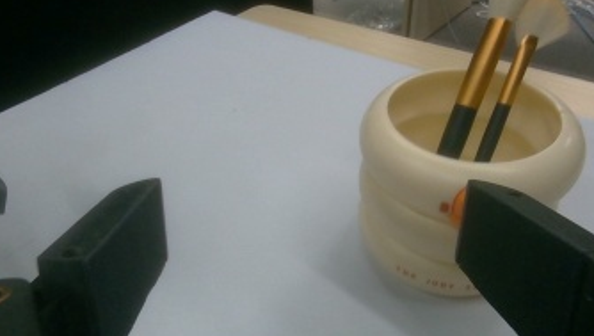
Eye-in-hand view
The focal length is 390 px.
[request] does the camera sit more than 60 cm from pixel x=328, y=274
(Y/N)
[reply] N
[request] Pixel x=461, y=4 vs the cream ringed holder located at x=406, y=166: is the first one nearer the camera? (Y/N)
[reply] N
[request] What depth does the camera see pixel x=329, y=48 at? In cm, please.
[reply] roughly 47.1 cm
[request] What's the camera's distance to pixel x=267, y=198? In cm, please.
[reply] roughly 29.8 cm
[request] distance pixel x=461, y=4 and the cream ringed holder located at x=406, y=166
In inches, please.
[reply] roughly 84.2 in
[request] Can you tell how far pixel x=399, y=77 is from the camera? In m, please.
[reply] roughly 0.411 m
